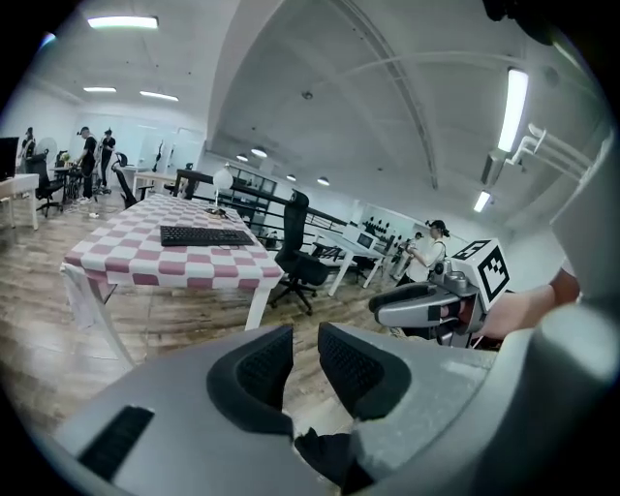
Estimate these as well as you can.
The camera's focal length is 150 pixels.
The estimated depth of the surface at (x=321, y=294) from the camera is 2.1 metres.
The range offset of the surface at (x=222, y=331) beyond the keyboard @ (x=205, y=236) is 0.4 metres.
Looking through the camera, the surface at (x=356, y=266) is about 3.5 metres away.
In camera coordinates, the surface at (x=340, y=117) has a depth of 2.9 metres.
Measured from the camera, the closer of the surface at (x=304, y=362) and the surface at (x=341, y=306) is the surface at (x=304, y=362).
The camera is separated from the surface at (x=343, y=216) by 7.2 metres.
